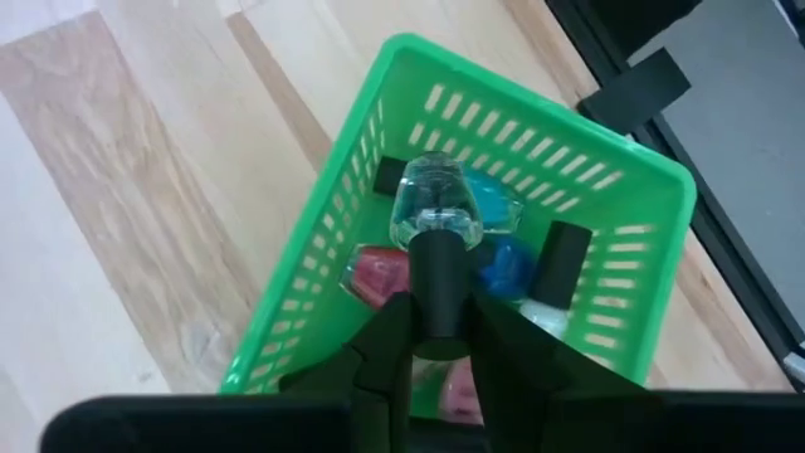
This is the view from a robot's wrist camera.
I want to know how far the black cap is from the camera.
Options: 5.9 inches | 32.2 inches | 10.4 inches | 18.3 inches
5.9 inches
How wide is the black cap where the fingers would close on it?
0.6 inches
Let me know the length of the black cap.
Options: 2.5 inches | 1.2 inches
1.2 inches
